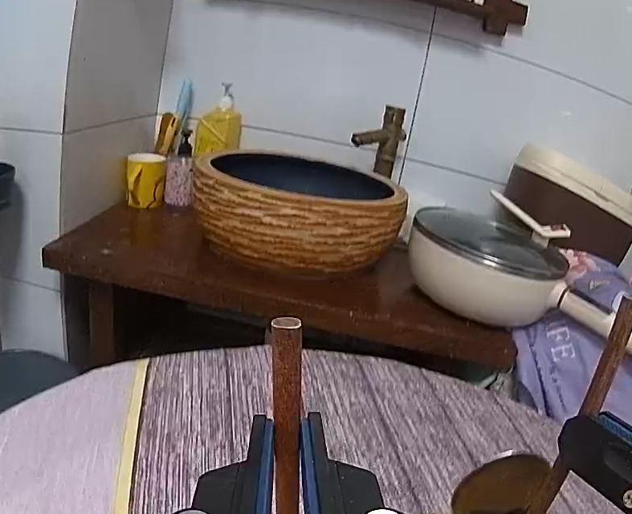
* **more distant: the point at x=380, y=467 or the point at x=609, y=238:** the point at x=609, y=238
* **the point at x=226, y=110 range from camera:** 104.3 cm
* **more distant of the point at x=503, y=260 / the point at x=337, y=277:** the point at x=337, y=277
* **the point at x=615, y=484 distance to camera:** 10.6 cm
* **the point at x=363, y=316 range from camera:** 71.8 cm
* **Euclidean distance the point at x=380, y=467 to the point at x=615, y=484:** 34.9 cm
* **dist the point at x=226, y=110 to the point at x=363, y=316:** 58.8 cm
